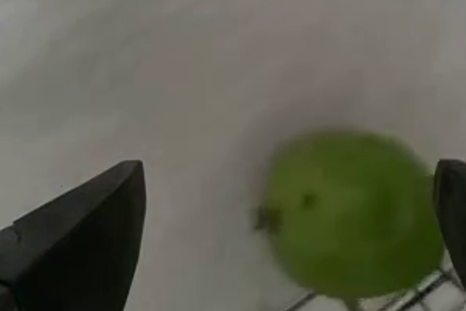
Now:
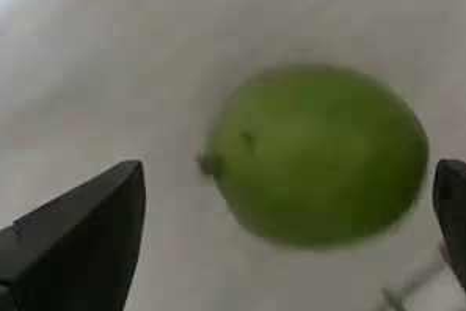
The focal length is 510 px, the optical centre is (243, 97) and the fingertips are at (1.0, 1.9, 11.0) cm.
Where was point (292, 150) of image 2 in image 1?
[345, 211]
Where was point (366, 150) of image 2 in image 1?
[412, 215]
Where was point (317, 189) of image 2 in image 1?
[364, 247]
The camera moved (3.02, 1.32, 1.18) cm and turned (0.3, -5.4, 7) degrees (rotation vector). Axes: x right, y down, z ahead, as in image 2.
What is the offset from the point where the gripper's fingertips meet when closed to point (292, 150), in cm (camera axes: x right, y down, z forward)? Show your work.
In image 1: (345, 211)
Lens distortion: small
With the camera's turn undone = (345, 211) rotated by (-0.3, 5.4, -7) degrees = (410, 200)
Shift in x = 410 - 292 = 118 px
Pixels from centre = 410 - 243 = 167 px
Depth = (focal length · move right - pixels from centre · move ahead) / shift = (510 · 3.02 - 167 · 1.18) / 118 = (1540.2 - 197.06) / 118 = 1343.14 / 118 = 11.4 cm
Right of the camera = (x - centre x) · depth / focal length = (292 - 243) · 11.4 / 510 = 1.1 cm
Down from the camera = (y - centre y) · depth / focal length = (150 - 97) · 11.4 / 510 = 1.2 cm
Offset = (right, down, depth) - fingertips = (1.1, 1.2, 11.4) - (1.0, 1.9, 11.0) = (0.1, -0.7, 0.4) cm
Would the fingertips close on that exact spot? maybe
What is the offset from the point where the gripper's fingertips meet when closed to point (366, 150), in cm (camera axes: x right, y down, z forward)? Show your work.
In image 1: (412, 215)
Lens distortion: small
With the camera's turn undone = (412, 215) rotated by (-0.3, 5.4, -7) degrees = (481, 197)
Shift in x = 481 - 366 = 115 px
Pixels from centre = 481 - 243 = 238 px
Depth = (focal length · move right - pixels from centre · move ahead) / shift = (510 · 3.02 - 238 · 1.18) / 115 = (1540.2 - 280.84) / 115 = 1259.36 / 115 = 11.0 cm
Right of the camera = (x - centre x) · depth / focal length = (366 - 243) · 11.0 / 510 = 2.7 cm
Down from the camera = (y - centre y) · depth / focal length = (150 - 97) · 11.0 / 510 = 1.1 cm
Offset = (right, down, depth) - fingertips = (2.7, 1.1, 11.0) - (1.0, 1.9, 11.0) = (1.7, -0.8, 0.0) cm
Would the fingertips close on that exact spot? yes
